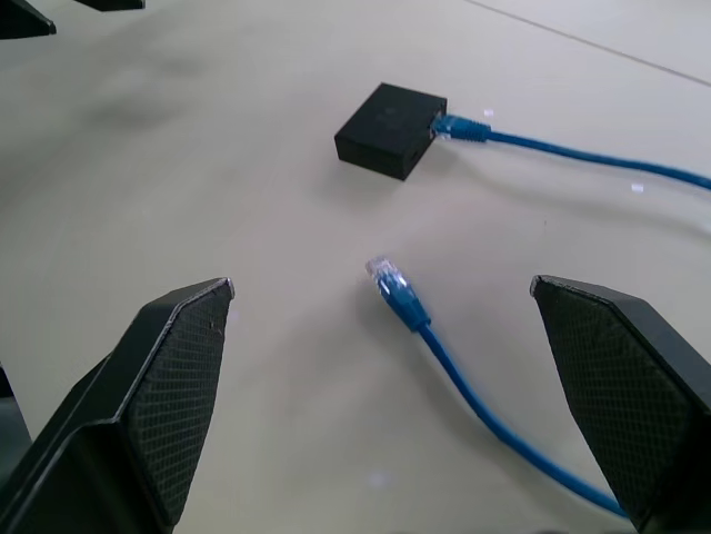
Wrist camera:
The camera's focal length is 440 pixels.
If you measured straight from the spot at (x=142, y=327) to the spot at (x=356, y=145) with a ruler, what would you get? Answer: They're about 18.6 cm apart.
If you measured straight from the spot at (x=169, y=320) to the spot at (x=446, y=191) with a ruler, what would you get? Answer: They're about 18.0 cm apart.
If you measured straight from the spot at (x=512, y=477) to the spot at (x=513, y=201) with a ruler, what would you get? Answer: They're about 12.6 cm apart.
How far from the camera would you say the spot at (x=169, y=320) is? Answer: Roughly 7.2 cm.
